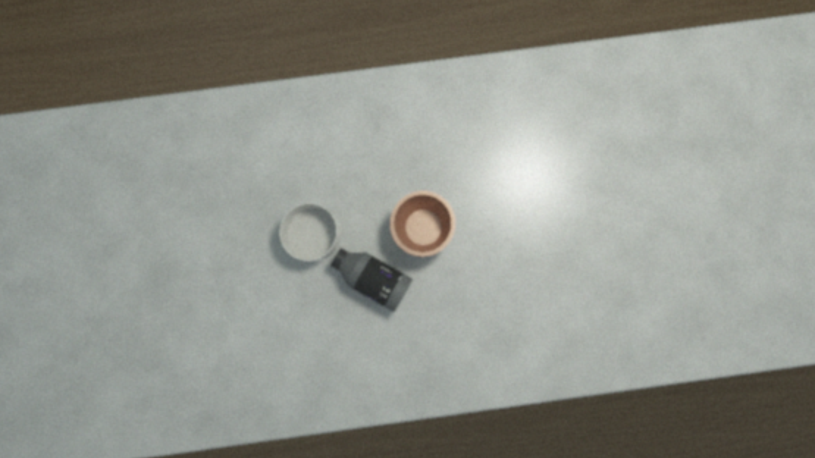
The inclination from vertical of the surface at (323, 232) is 90°.
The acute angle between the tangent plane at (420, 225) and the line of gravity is 90°.
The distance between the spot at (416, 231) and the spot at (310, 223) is 152 millimeters.
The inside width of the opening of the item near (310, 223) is 77 millimeters.
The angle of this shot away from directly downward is 5°.
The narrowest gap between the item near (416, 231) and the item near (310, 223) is 74 millimeters.
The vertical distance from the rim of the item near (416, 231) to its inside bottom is 65 millimeters.
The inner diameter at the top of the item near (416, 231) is 79 millimeters.
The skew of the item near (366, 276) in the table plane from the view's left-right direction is 30°.
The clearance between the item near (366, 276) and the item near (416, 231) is 30 millimeters.
